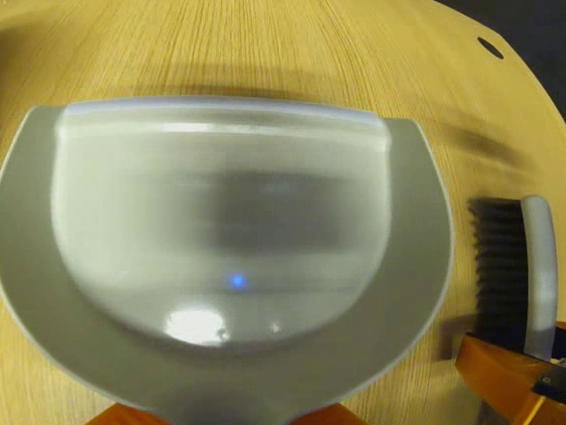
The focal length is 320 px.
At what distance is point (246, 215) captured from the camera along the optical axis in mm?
150

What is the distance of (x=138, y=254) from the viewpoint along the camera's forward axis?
0.133 meters

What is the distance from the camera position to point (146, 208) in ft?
0.457

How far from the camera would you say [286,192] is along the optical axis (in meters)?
0.156

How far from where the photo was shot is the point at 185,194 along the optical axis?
0.475ft

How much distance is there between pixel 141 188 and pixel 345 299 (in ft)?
0.382

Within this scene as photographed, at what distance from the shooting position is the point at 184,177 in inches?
5.74

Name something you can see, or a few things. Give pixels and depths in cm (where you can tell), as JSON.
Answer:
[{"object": "wooden desktop", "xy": [236, 11], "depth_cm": 23.8}, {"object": "pale grey dustpan", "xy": [226, 211], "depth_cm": 14.8}, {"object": "broom", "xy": [513, 264]}]

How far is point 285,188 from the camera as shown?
0.512ft

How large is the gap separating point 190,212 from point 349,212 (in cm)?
7.9

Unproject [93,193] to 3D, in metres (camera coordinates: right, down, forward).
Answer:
(-0.091, -0.013, 0.134)

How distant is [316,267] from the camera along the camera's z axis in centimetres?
15.0

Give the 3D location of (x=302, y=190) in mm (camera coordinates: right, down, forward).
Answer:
(10, -13, 158)
